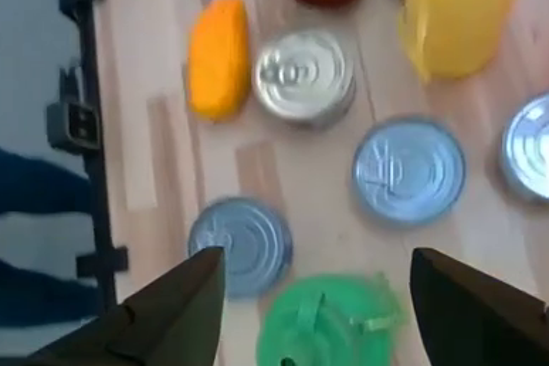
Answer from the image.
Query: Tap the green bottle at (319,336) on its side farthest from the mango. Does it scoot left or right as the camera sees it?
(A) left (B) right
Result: A
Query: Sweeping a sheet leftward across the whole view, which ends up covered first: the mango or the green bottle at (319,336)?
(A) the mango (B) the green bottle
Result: B
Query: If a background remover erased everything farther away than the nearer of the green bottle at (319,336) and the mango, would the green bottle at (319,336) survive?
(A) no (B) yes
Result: B
